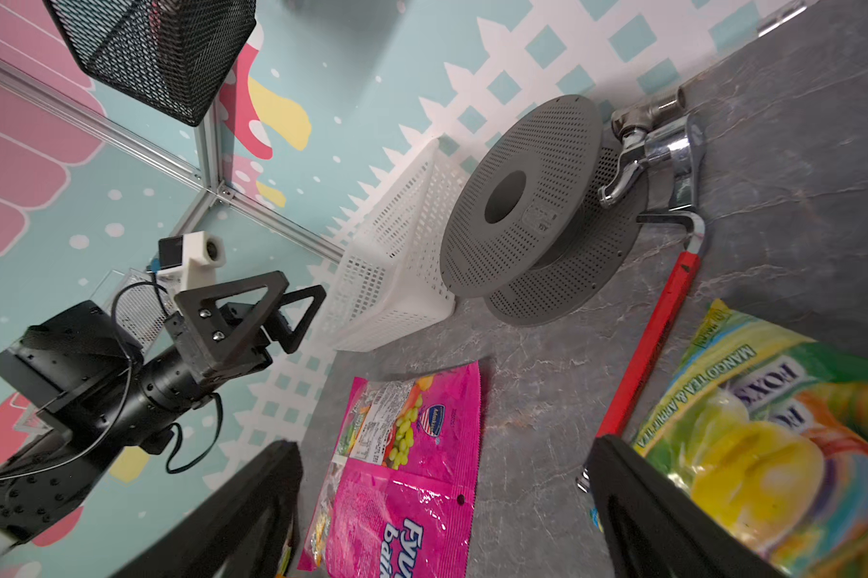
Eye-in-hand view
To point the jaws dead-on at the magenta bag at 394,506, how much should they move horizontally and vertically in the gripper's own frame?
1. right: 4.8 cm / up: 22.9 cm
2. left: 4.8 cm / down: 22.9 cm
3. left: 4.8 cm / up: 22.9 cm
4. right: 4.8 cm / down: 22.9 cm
2. left: 4.8 cm / down: 22.9 cm
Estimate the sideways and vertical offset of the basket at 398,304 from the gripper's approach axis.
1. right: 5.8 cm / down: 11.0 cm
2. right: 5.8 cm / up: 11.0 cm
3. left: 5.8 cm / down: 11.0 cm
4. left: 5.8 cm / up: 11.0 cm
3. left: 5.8 cm / down: 11.0 cm
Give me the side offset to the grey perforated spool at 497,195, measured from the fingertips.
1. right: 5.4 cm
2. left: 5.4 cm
1. right: 5.4 cm
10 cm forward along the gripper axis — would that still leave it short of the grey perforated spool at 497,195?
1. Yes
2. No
1. Yes
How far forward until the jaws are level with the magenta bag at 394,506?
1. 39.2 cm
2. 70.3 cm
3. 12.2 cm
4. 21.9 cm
3. 12.2 cm
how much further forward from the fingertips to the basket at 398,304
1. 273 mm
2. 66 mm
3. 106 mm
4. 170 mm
1. 273 mm
